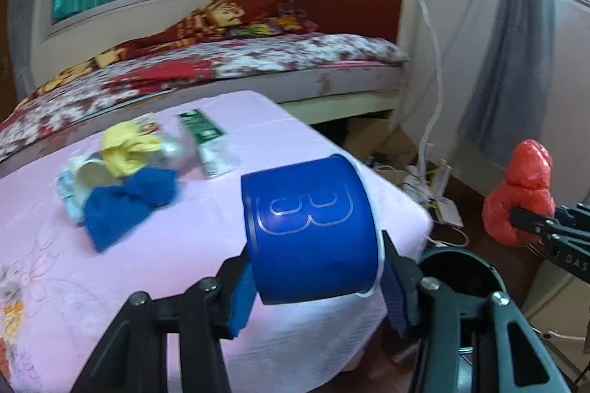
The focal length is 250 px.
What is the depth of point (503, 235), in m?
0.185
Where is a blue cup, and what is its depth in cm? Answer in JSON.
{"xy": [309, 230], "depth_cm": 9.4}
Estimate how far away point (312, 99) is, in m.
0.811
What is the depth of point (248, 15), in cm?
118.5
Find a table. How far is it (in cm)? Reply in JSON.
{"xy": [171, 262], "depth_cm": 19.3}
